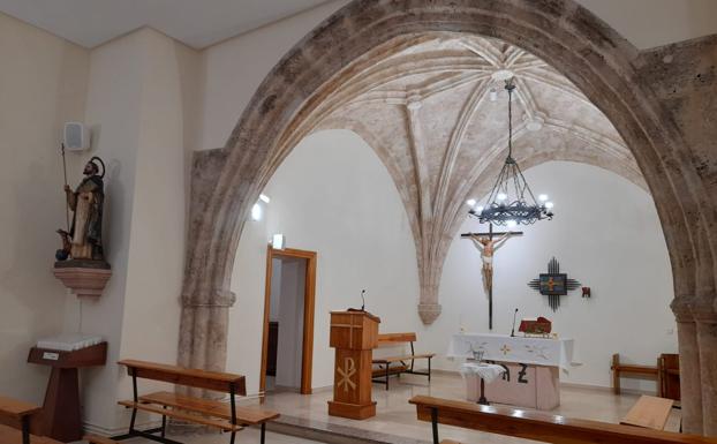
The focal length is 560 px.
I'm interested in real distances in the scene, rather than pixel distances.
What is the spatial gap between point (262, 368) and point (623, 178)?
6.31 metres

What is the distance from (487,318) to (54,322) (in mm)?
6897

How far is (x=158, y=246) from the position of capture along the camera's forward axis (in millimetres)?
5145

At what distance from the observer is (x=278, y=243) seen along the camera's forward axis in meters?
6.72

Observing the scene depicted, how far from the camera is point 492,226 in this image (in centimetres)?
1005

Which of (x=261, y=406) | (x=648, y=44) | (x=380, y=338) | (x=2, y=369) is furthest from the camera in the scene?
(x=380, y=338)

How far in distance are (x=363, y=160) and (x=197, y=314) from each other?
4171 mm

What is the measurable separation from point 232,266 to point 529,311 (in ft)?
19.3

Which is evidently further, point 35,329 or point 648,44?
point 35,329

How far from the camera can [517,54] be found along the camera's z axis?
6.75m

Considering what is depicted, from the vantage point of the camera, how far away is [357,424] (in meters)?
5.27

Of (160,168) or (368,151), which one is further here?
(368,151)

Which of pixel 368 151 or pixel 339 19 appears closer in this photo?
pixel 339 19

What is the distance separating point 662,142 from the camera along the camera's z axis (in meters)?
3.31

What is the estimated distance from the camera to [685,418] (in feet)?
10.5

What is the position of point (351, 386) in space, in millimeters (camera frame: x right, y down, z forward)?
(-76, 1669, 5660)

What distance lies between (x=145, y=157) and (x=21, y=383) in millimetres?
2227

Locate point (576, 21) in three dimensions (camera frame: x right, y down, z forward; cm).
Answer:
(144, -132, 369)

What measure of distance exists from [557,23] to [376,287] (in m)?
5.62

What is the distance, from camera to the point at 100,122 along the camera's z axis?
5.41m

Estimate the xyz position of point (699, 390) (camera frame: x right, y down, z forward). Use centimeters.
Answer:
(192, 95, 316)

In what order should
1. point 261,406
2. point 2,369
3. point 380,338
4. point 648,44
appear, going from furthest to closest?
point 380,338
point 261,406
point 2,369
point 648,44

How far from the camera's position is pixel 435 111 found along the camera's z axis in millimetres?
8367
